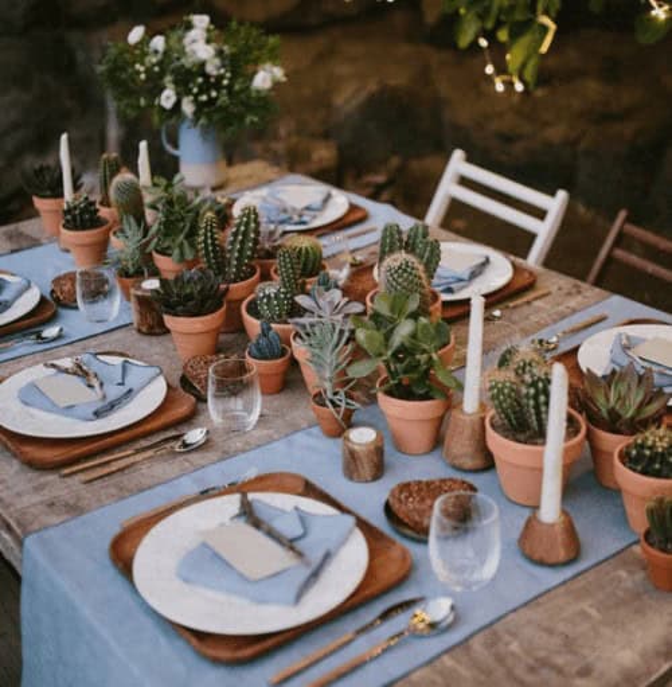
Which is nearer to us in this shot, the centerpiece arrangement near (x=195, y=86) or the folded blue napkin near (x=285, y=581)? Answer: folded blue napkin
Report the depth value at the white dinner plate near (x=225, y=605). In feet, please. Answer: 5.9
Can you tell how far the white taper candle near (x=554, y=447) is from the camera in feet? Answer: 6.1
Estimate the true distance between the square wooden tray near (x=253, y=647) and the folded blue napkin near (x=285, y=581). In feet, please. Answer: 0.3
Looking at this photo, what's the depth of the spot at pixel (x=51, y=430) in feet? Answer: 7.1
